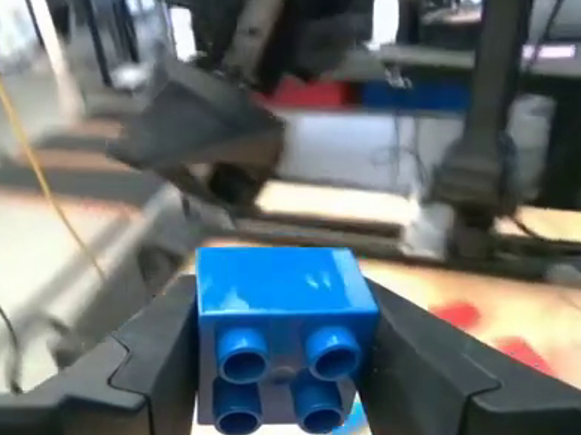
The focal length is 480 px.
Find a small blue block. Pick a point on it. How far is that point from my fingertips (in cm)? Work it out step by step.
Where the fingertips would meet: at (273, 306), depth ≈ 11.0 cm
Small blue block: at (285, 328), depth ≈ 8.6 cm
Forward = object depth − fingertip depth = 8.6 − 11.0 = -2.4 cm
Right of the fingertips ≈ 0.0 cm
Down from the fingertips ≈ 0.0 cm
Straight-line distance = √(forward² + right² + down²) = √((-2.4)² + 0.0² + 0.0²) = 2.4 cm
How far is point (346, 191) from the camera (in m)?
0.810
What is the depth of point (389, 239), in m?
0.671
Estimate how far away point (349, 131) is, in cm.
303.0
